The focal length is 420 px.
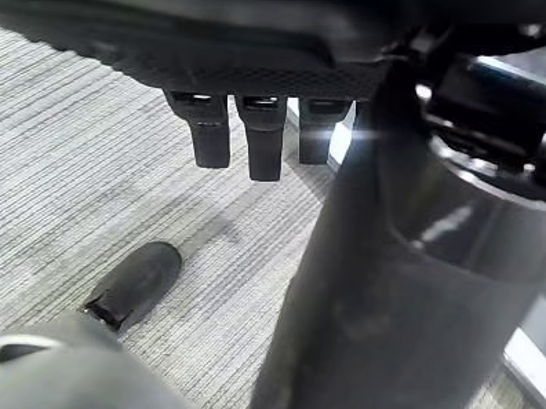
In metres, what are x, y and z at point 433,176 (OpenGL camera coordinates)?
(0.024, 0.004, -0.061)

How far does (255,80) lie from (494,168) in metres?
0.046

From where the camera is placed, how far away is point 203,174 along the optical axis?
635 mm

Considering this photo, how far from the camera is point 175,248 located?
0.613m

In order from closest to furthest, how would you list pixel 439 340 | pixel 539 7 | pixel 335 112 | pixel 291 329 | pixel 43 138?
pixel 539 7, pixel 439 340, pixel 291 329, pixel 335 112, pixel 43 138

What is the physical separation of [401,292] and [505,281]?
16mm

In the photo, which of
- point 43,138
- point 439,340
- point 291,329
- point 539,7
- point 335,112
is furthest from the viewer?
point 43,138

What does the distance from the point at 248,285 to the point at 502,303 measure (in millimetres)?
576

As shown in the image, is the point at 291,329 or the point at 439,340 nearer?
the point at 439,340

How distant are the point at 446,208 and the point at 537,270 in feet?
0.061

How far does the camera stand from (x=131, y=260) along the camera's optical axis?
0.571 m

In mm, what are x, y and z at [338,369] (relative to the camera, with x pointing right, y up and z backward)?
(13, -32, -83)

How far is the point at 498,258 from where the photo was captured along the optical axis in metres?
0.062

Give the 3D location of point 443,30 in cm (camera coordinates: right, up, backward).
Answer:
(2.5, 2.5, -5.7)

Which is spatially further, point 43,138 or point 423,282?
point 43,138

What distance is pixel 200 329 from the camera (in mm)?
606

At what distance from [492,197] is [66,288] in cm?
60.6

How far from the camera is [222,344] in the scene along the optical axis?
609mm

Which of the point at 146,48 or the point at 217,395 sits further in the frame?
the point at 217,395

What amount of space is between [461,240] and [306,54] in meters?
0.037

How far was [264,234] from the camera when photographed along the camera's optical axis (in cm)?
64.5

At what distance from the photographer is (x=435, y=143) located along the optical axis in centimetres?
6.1

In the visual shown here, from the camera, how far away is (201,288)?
0.614m
